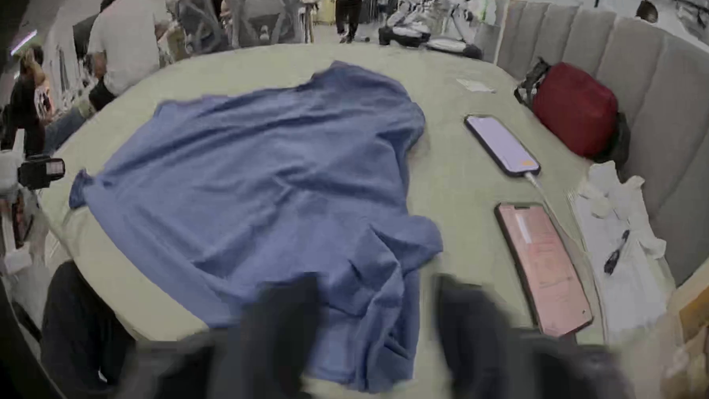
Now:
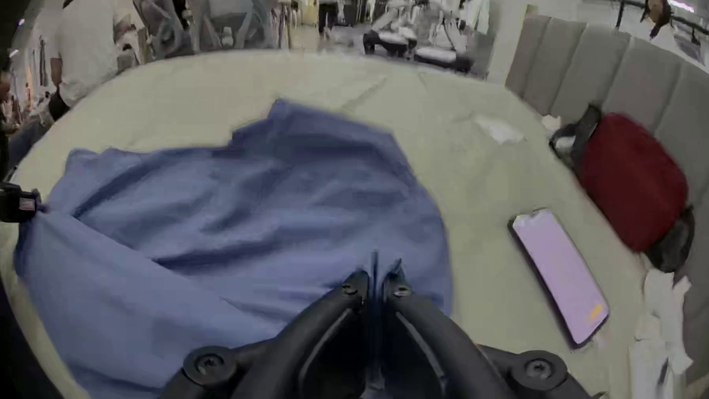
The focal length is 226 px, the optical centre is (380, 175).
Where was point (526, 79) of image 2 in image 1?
[509, 55]
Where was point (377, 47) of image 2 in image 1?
[392, 41]
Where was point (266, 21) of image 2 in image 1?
[295, 20]
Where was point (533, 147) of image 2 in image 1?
[500, 95]
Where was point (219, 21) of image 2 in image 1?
[255, 20]
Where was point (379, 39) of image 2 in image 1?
[393, 33]
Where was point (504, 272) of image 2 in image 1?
[457, 133]
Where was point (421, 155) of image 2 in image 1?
[415, 92]
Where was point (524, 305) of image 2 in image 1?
[470, 146]
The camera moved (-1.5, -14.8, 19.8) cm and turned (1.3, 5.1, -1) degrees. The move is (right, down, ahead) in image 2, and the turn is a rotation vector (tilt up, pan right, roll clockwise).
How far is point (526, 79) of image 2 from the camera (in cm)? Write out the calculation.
Match in image 1: (509, 55)
Lens distortion: too large to triangulate
Estimated depth ≈ 63.2 cm
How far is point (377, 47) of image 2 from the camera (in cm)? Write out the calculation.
Match in image 1: (392, 41)
Lens distortion: too large to triangulate
Estimated depth ≈ 305.0 cm
